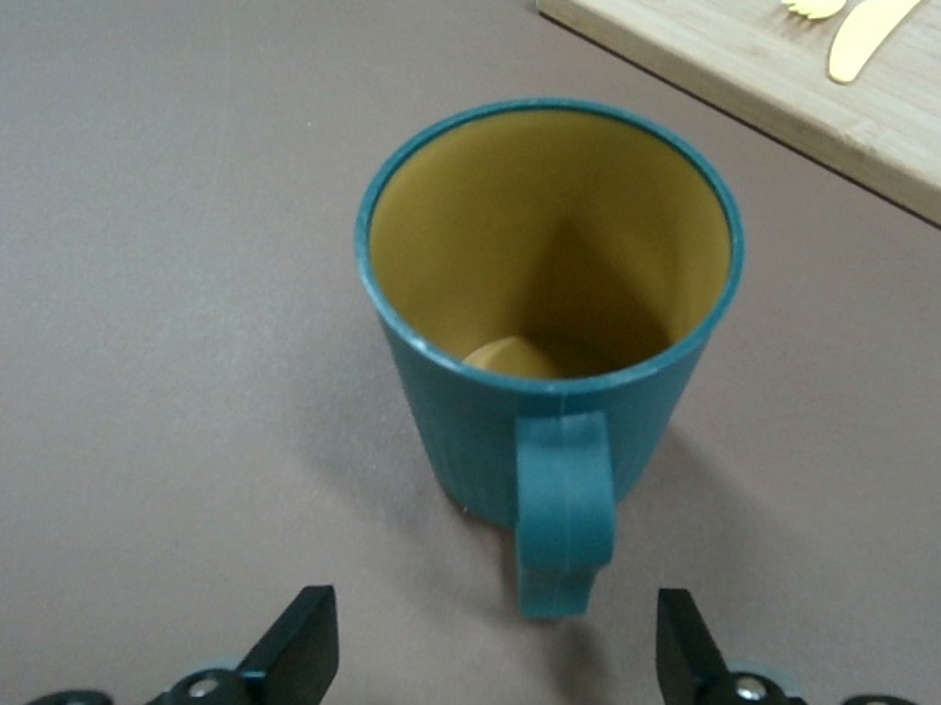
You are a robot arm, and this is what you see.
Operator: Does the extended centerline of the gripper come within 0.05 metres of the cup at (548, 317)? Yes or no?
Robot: no
